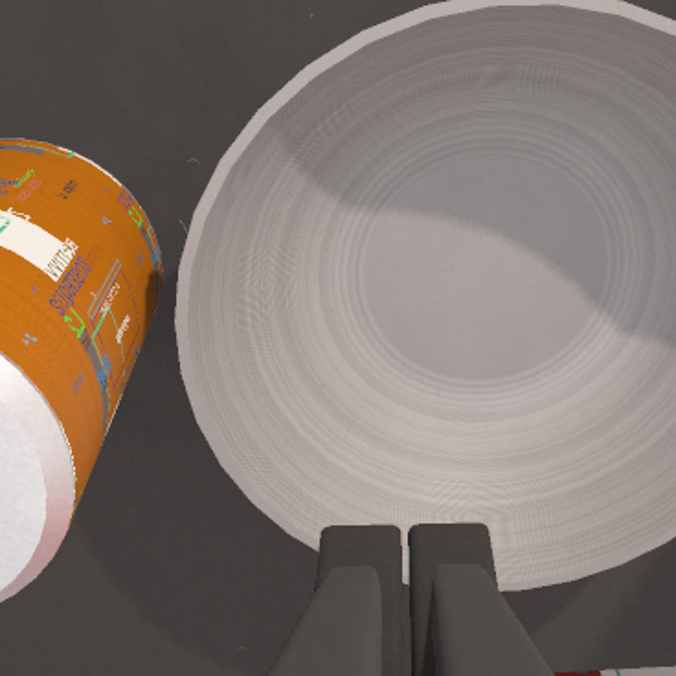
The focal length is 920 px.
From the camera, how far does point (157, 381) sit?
0.293m

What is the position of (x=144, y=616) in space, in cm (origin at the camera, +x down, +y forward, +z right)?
(9.8, 33.6, -6.8)

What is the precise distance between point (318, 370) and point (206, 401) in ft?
0.141

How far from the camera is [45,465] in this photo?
0.573 feet

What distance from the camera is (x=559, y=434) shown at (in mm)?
288

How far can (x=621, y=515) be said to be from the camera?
275 mm

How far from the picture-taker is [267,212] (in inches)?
9.62

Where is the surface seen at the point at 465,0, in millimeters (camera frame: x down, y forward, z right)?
(-74, 198, 28)

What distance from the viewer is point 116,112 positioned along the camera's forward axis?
0.254m

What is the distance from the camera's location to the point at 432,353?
0.933 ft

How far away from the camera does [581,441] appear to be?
0.938 ft
